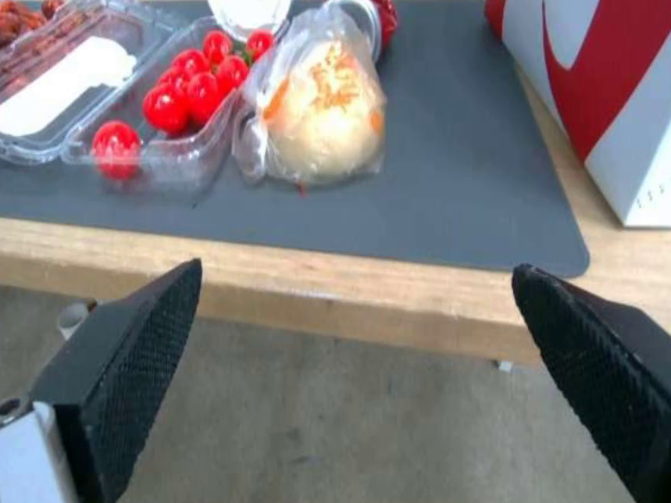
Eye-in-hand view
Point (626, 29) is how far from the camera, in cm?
Roughly 19.8 centimetres
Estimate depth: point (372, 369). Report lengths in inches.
Roughly 42.6 inches
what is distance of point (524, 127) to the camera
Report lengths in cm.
Roughly 28.0 centimetres
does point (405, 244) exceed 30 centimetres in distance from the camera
No
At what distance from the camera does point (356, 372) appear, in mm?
Roughly 1079 millimetres
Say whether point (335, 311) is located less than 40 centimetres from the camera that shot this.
Yes
